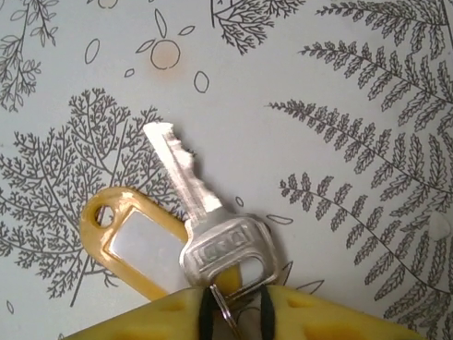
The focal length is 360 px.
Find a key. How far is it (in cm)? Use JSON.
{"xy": [225, 238], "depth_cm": 9.8}
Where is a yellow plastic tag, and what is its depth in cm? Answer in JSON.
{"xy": [137, 246], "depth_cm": 10.0}
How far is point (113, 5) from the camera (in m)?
0.108
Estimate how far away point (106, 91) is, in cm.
10.6
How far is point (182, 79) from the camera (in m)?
0.104
